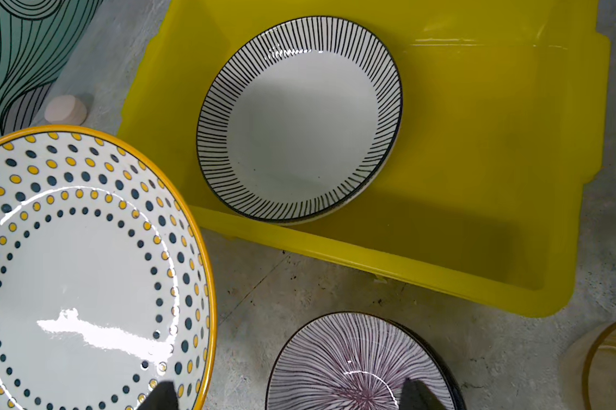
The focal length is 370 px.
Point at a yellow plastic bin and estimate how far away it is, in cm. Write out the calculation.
Pixel: (462, 222)
Edges: (156, 36), (602, 136)
Size in pixels = √((602 - 156)² + (136 - 36)²) = 457 px
Real size ≈ 37.1 cm
Depth = focal length × real size / size in pixels = 370 × 37.1 / 457 = 30.0 cm
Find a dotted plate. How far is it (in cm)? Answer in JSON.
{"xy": [55, 231], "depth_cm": 23.9}
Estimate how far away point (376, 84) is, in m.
0.337
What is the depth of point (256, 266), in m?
0.364
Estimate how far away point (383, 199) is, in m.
0.334
